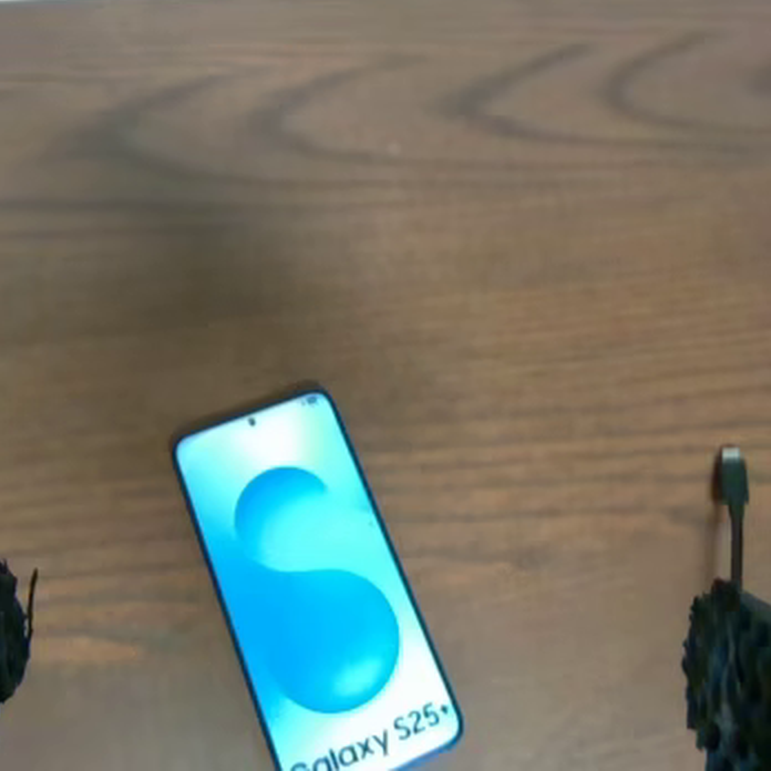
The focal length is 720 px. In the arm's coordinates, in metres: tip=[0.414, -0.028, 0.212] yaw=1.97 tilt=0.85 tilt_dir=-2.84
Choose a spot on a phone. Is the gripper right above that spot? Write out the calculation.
Phone: pixel (357, 705)
Spot straight below the gripper: (291, 651)
Offset right in the picture ~ 0.026 m
Offset up in the picture ~ -0.020 m
Picture right, in the arm's axes = (cos(yaw), sin(yaw)) = (cos(1.97), sin(1.97)) = (-0.389, 0.921)
Picture up, in the arm's axes = (-sin(yaw), cos(yaw)) = (-0.921, -0.389)
Move = offset right * picture right + offset up * picture up = 0.026 * (-0.389, 0.921) + (-0.020) * (-0.921, -0.389) = (0.008, 0.032) m
Goal = tip + move = (0.414, -0.028) + (0.008, 0.032) = (0.422, 0.004) m
Length of the move = sqrt(0.008**2 + 0.032**2) = 0.033 m
Lined up (within 0.02 m)? 0.033 >= 0.02, so no
